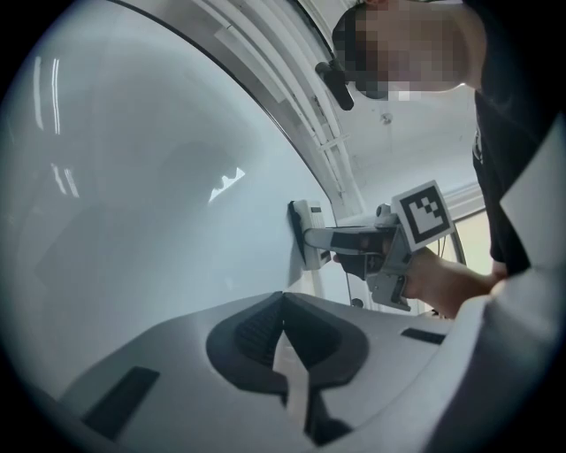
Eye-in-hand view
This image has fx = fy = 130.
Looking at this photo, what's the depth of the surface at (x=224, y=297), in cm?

Maybe 8.5 cm.

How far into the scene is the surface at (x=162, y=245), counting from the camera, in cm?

Around 6.2 cm.

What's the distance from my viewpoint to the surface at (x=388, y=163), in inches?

Looks like 80.3 in.

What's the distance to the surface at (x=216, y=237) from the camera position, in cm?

Around 9.5 cm.

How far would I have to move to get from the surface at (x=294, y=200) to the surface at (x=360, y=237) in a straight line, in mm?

About 137 mm, straight-line.

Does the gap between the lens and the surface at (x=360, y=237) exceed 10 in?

nope

